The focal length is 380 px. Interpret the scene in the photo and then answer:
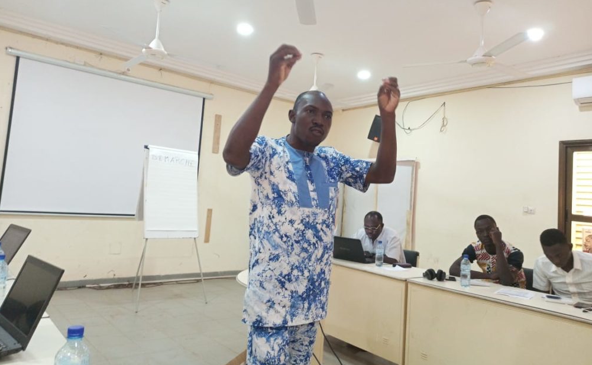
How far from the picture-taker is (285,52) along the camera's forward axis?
106cm

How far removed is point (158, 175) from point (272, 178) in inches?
132

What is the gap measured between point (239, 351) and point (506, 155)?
382cm

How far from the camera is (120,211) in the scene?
4.77 meters

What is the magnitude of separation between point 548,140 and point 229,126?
4160 millimetres

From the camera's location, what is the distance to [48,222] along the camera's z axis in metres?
4.33

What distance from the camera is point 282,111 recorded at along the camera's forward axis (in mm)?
6381

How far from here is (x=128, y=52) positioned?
187 inches

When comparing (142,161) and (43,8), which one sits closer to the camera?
(43,8)

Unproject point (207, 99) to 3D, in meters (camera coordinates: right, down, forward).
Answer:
(-1.29, -1.22, 5.52)

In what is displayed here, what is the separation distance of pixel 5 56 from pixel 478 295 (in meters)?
5.09

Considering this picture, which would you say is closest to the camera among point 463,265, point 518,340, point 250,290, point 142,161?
point 250,290

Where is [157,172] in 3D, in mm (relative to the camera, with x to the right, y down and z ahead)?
(-1515, -113, 4121)

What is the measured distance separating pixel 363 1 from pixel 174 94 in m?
2.97

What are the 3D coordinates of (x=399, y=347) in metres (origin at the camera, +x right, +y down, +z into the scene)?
(0.70, 1.12, 2.54)

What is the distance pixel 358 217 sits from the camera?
6.17 metres

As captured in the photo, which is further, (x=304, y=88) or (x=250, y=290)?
(x=304, y=88)

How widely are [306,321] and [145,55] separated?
339cm

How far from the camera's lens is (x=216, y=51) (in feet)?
15.7

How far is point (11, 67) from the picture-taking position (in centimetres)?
415

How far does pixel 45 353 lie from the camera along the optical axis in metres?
1.15

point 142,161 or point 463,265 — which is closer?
point 463,265

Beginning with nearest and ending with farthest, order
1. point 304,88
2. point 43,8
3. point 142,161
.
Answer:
1. point 43,8
2. point 142,161
3. point 304,88
